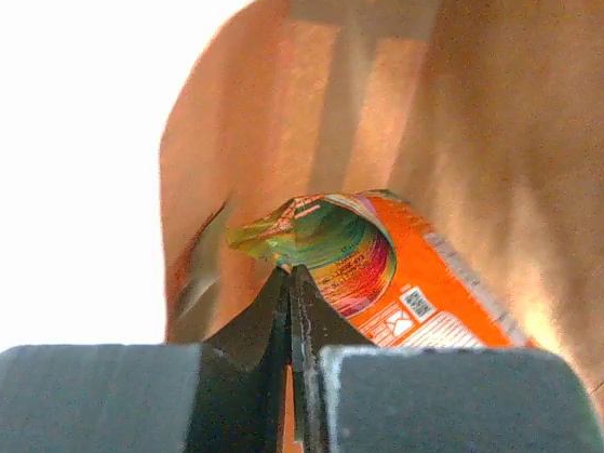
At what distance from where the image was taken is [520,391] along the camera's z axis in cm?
3.2

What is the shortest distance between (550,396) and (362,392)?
14mm

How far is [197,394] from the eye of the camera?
3.2cm

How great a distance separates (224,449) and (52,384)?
0.02m

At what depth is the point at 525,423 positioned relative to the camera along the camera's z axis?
0.03 meters

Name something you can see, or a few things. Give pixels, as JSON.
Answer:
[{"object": "orange packet", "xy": [419, 281]}]

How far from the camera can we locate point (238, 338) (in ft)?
0.27

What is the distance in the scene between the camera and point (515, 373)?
3.3cm

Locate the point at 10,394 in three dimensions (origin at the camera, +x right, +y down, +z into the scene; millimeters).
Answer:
(-22, 13, 32)

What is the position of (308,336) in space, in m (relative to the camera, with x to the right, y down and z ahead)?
(0.001, 0.022, 0.086)

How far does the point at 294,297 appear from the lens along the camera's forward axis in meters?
0.11

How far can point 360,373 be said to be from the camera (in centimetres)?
3.3

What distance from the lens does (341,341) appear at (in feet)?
0.27

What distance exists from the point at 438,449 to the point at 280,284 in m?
0.09
